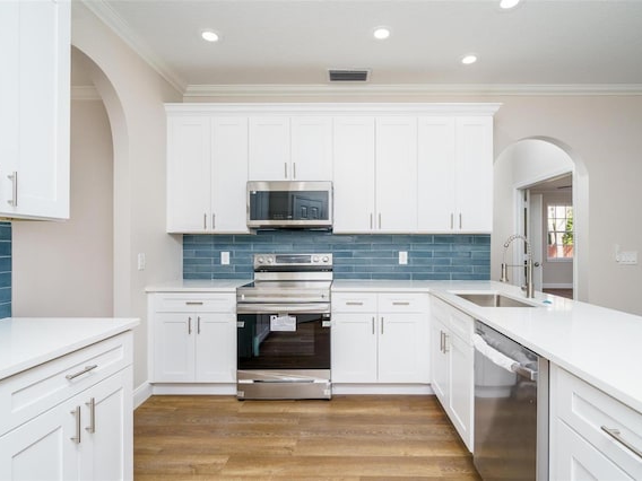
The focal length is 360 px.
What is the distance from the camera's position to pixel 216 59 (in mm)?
2954

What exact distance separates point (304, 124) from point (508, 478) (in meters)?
2.78

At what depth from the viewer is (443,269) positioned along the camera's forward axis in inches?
133

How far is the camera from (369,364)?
2847 mm

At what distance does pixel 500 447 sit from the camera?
1520 mm

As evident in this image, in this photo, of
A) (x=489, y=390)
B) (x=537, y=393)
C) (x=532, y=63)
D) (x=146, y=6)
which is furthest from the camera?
(x=532, y=63)

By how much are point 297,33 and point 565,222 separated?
27.9 ft

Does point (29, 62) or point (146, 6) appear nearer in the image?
point (29, 62)

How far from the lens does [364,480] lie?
185 cm

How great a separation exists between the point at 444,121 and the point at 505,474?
261 centimetres

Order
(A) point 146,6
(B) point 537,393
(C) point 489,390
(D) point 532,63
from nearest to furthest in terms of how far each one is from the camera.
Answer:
(B) point 537,393 < (C) point 489,390 < (A) point 146,6 < (D) point 532,63

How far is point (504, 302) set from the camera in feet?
8.23

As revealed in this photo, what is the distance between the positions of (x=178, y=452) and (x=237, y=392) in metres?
0.69

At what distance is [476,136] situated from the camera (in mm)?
3068

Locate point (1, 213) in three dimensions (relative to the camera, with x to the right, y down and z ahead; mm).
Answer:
(-1112, -93, 1304)

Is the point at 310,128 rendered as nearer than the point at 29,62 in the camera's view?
No

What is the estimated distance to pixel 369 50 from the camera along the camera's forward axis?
9.00ft

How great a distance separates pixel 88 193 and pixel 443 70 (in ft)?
10.4

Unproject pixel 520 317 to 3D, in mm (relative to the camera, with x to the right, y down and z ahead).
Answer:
(934, 362, 1634)

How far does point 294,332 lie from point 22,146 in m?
1.98

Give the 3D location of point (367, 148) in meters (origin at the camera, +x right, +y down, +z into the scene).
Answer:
(0.42, -0.81, 3.14)

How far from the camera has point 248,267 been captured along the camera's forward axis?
3.47 metres
